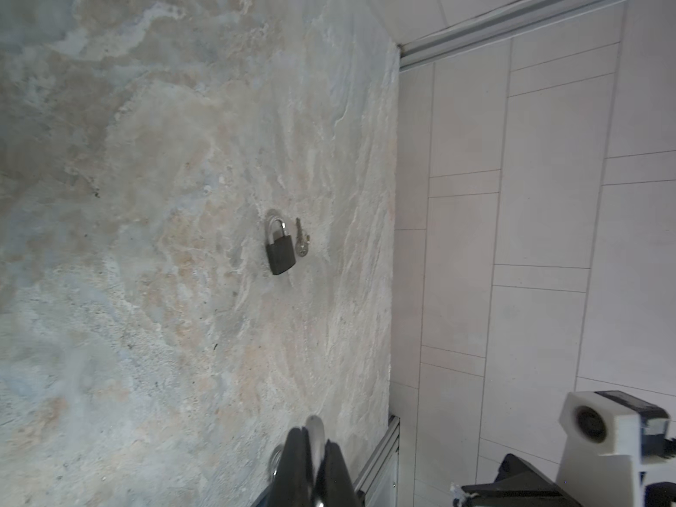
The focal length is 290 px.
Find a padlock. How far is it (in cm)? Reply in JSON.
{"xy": [279, 247], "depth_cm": 28.4}
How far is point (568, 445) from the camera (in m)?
0.219
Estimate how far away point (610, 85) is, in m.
0.433
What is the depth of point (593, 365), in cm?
48.4
